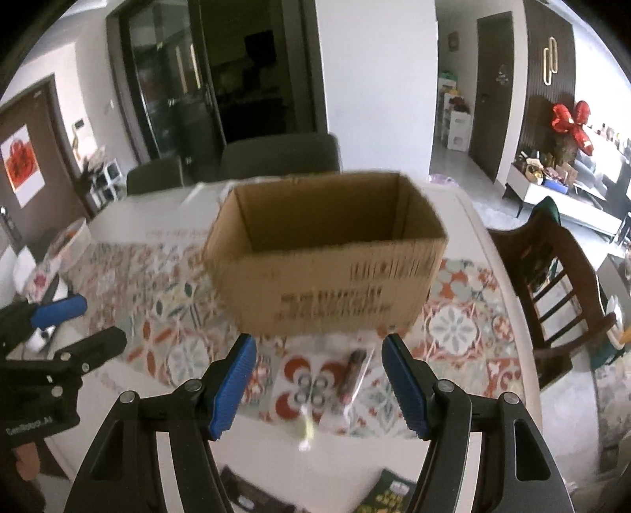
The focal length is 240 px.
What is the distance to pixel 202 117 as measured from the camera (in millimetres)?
1266

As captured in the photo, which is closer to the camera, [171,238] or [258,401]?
[258,401]

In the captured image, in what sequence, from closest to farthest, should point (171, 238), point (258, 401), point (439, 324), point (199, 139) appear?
1. point (258, 401)
2. point (439, 324)
3. point (171, 238)
4. point (199, 139)

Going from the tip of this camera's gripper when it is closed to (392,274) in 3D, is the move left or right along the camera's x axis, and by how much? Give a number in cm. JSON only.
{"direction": "right", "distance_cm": 6.7}

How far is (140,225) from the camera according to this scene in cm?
58.3

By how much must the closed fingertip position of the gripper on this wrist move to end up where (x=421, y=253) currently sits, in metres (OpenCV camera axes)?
(0.089, -0.053, 0.072)

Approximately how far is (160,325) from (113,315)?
151mm

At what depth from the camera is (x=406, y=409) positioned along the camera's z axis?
0.256 ft

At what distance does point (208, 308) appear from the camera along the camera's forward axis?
0.353 metres

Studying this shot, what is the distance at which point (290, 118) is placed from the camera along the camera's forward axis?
4.597 feet

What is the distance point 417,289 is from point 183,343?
12.79 inches

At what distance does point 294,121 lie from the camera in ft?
4.631

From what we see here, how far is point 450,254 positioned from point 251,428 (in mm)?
407

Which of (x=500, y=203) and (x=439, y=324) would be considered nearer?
(x=439, y=324)

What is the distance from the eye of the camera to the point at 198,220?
538mm

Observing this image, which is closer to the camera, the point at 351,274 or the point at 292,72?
the point at 351,274

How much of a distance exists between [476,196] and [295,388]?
2379mm

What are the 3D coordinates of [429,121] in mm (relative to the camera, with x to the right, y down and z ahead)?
(592, -810, 1030)

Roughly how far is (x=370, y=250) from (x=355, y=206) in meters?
0.151

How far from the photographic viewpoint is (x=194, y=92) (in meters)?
1.119

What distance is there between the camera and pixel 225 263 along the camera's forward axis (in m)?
0.201

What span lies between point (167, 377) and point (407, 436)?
1.050 ft

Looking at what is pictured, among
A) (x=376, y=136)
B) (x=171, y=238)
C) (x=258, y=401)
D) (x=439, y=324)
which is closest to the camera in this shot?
(x=258, y=401)

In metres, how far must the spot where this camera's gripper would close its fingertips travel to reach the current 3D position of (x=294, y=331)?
0.177

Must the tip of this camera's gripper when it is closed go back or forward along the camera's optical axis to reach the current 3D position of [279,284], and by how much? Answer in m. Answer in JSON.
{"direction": "forward", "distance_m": 0.096}

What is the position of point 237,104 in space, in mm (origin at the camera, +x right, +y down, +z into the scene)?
(-579, -1178, 1349)

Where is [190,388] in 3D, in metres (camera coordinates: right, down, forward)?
(-0.044, 0.040, 0.068)
